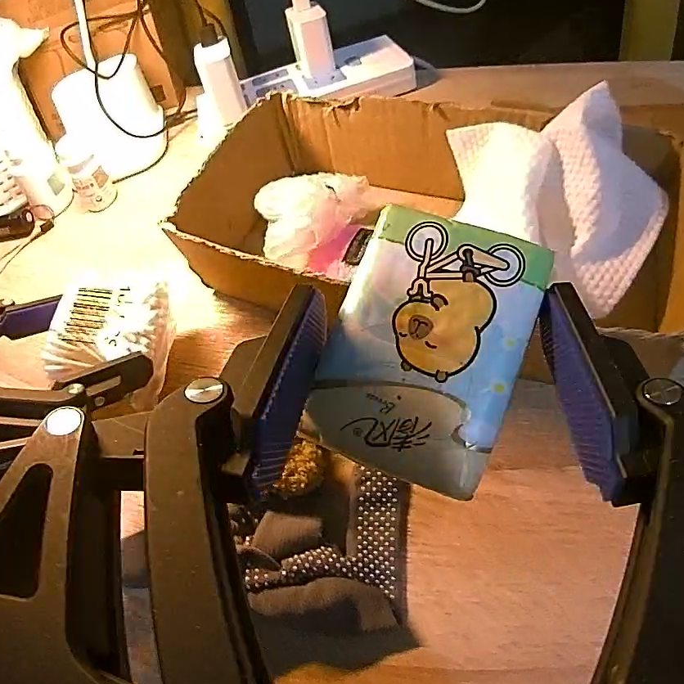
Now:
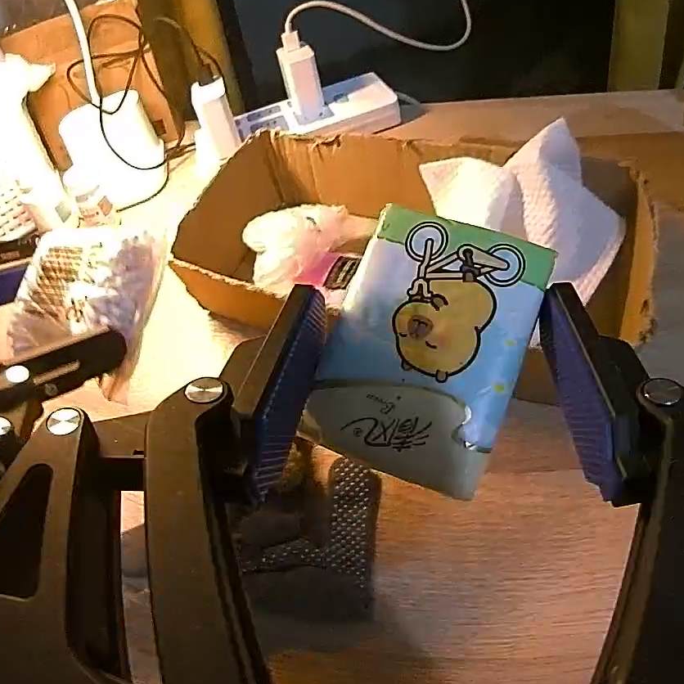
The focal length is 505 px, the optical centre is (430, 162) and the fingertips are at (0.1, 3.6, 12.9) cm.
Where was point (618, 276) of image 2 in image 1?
[662, 253]
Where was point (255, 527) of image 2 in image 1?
[274, 535]
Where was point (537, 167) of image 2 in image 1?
[580, 133]
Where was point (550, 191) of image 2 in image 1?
[593, 159]
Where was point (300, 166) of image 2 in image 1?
[314, 131]
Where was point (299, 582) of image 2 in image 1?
[324, 594]
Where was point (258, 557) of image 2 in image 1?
[278, 568]
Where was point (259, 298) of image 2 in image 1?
[271, 273]
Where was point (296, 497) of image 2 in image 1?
[312, 500]
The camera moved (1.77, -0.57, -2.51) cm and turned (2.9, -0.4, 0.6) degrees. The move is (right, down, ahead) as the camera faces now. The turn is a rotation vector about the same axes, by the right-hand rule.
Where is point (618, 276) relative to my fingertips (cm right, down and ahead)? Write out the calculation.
In image 1: (662, 253)
Lens distortion: too large to triangulate
Depth ≈ 27.5 cm
Right of the camera ≈ 11.0 cm
Down from the camera ≈ 6.7 cm
From the fingertips = (right, down, depth) - fingertips = (11.0, 6.7, 27.5) - (0.1, 3.6, 12.9) = (10.9, 3.1, 14.6) cm
Between the fingers? no
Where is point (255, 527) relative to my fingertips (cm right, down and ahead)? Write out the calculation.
In image 1: (274, 535)
Lens distortion: too large to triangulate
Depth ≈ 17.2 cm
Right of the camera ≈ -7.8 cm
Down from the camera ≈ 16.3 cm
From the fingertips = (right, down, depth) - fingertips = (-7.8, 16.3, 17.2) - (0.1, 3.6, 12.9) = (-7.9, 12.7, 4.3) cm
Between the fingers? no
